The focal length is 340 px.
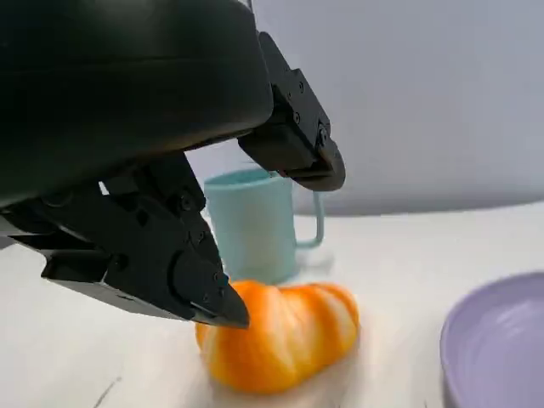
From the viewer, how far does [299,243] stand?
1.054 ft

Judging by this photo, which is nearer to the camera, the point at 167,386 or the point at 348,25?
the point at 167,386

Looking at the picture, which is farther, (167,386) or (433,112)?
(433,112)

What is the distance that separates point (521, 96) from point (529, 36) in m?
0.066

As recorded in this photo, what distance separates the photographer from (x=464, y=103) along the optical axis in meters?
0.414

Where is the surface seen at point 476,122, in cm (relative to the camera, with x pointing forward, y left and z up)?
(41.9, -25.2, 10.4)

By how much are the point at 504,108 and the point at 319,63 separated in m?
0.235

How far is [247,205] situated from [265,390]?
0.455 ft

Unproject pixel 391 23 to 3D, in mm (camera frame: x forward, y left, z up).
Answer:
(399, -138, 220)

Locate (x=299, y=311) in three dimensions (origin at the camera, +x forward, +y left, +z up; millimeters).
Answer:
(195, -13, -62)

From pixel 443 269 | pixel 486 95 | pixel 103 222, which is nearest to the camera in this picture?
pixel 103 222

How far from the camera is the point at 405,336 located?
0.727 ft

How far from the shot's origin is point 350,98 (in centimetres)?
44.0

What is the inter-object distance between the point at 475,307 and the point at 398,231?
0.191 m

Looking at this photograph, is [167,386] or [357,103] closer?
[167,386]

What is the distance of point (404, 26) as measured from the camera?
397 millimetres

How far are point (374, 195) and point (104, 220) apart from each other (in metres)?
0.434

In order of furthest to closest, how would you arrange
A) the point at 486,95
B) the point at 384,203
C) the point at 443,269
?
1. the point at 384,203
2. the point at 486,95
3. the point at 443,269

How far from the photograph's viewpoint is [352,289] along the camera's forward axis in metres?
0.287

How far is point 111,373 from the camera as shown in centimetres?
22.4

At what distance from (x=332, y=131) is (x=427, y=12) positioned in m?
0.175

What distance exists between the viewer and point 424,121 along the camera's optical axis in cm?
43.1

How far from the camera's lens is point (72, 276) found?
0.290ft
